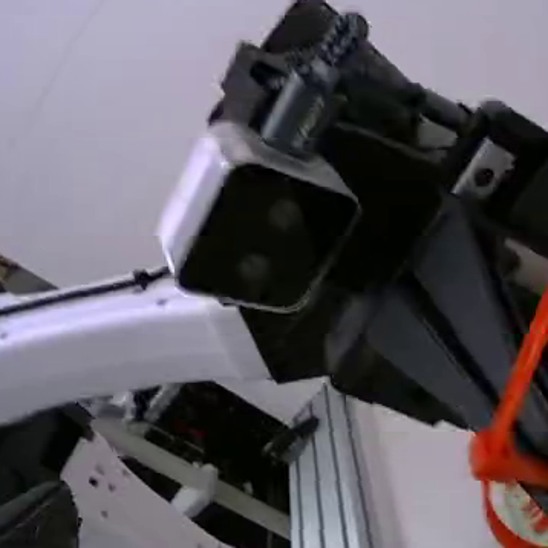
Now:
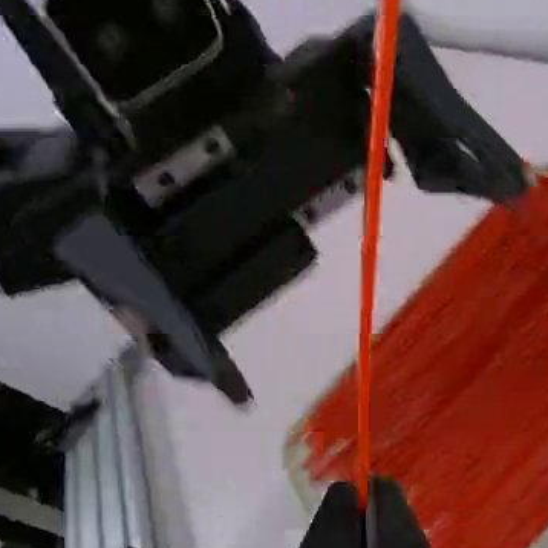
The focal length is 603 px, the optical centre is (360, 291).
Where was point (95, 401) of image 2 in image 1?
[314, 420]
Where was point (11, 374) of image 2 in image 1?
[245, 388]
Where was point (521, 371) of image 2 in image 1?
out of view
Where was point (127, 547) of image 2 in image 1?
out of view
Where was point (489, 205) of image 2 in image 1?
out of view
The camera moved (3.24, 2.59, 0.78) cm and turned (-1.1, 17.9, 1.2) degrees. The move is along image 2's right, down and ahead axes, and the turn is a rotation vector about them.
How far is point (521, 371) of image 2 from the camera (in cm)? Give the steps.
Match in image 1: out of view, so can't triangulate
Depth ≈ 45.1 cm
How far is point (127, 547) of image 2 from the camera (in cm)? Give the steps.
Match in image 1: out of view, so can't triangulate
Depth ≈ 60.5 cm
